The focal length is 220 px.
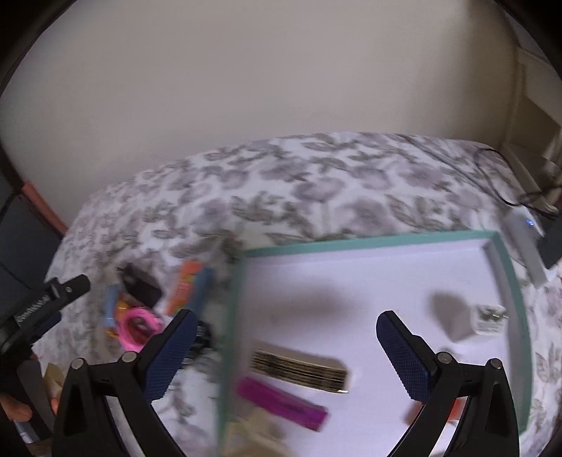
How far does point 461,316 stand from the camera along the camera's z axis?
147 millimetres

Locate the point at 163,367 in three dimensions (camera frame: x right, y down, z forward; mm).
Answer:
(-48, 47, 66)

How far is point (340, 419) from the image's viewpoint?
0.428 ft

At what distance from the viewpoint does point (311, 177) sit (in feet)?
0.956

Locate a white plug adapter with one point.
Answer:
(474, 322)

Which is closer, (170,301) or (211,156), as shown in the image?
(170,301)

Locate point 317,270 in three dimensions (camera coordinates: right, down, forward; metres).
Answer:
(0.031, 0.023, 0.211)

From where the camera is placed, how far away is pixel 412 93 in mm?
278

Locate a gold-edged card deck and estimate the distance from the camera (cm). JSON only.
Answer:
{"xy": [299, 369], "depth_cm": 15.0}

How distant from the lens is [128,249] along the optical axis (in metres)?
0.307

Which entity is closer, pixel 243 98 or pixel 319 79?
pixel 319 79

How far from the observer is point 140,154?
0.459 meters

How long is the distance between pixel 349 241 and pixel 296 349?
0.353 feet

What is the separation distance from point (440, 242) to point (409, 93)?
0.314m

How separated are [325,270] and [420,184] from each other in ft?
0.606

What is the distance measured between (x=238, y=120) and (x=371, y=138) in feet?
0.863

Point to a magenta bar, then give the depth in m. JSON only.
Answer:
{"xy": [281, 404], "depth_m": 0.141}

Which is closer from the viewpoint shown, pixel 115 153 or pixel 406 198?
pixel 406 198

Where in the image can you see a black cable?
(511,204)

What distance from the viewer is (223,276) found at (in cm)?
23.5

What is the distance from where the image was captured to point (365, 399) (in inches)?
5.35

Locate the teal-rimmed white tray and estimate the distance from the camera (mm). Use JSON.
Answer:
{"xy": [369, 242], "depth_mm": 190}
